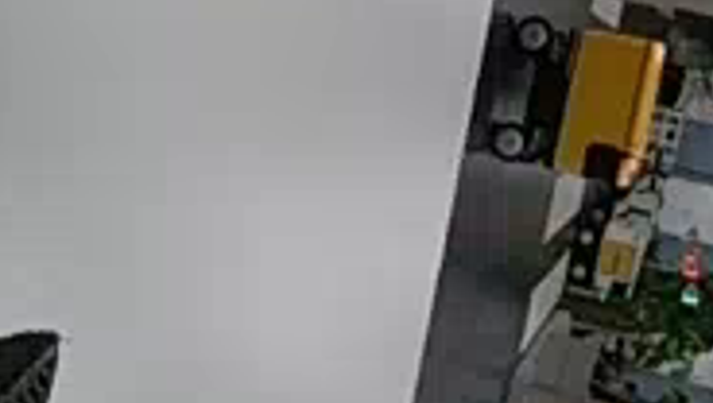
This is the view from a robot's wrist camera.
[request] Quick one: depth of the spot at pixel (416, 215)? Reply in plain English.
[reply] Along the camera's viewing axis, the spot at pixel (416, 215) is 55.5 cm out.
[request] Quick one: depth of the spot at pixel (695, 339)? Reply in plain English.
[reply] Along the camera's viewing axis, the spot at pixel (695, 339) is 898.4 cm out.
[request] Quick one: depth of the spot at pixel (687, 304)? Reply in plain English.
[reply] Along the camera's viewing axis, the spot at pixel (687, 304) is 908.7 cm out.
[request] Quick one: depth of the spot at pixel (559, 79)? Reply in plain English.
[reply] Along the camera's viewing axis, the spot at pixel (559, 79) is 421.0 cm out.
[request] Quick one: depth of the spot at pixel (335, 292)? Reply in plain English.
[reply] Along the camera's viewing axis, the spot at pixel (335, 292) is 45.5 cm out.
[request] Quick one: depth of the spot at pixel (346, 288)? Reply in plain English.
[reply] Along the camera's viewing axis, the spot at pixel (346, 288) is 47.0 cm out.
